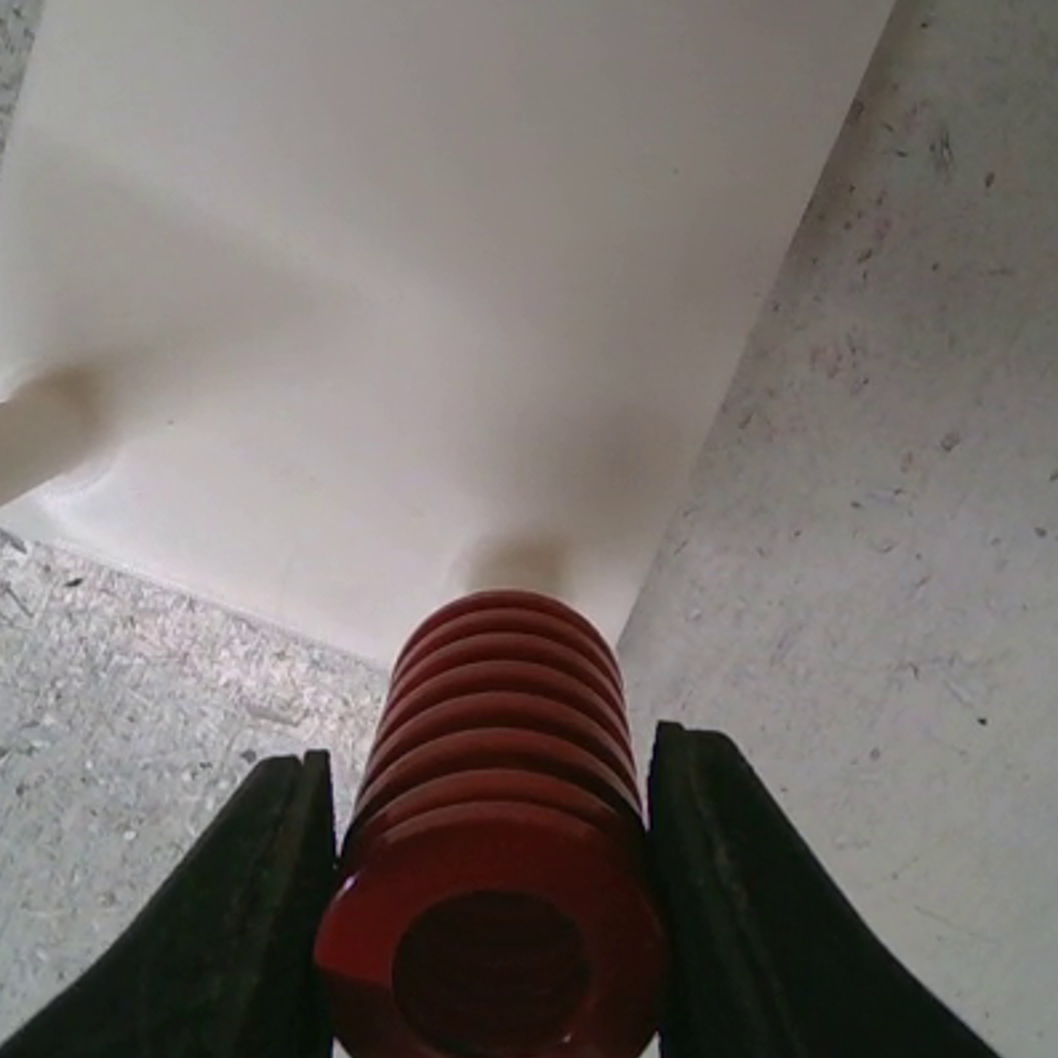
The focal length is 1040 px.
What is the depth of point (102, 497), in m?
0.17
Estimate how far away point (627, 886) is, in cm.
8.1
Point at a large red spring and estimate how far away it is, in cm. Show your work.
Position in the image: (491, 947)
Edges: (347, 836), (643, 836)
Apparent size = 643 − 347 = 296 px
Real size ≈ 2.5 cm
Distance = focal length × real size ÷ apparent size = 1040 × 2.5 ÷ 296 = 8.8 cm
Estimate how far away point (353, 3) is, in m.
0.17
